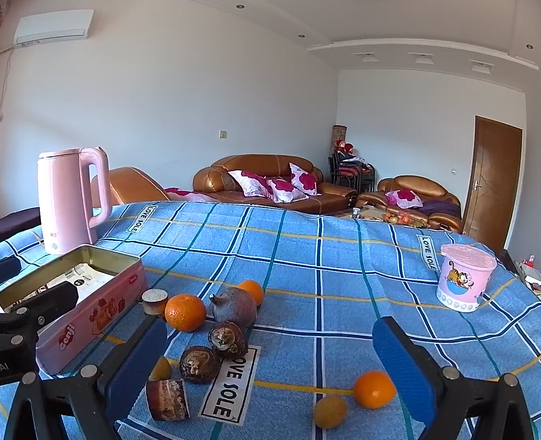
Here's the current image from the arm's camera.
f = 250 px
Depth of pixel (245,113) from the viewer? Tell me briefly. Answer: Estimated at 2.98 meters.
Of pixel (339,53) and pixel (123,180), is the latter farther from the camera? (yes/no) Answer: No.
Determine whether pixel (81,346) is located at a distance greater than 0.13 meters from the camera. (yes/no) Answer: Yes.
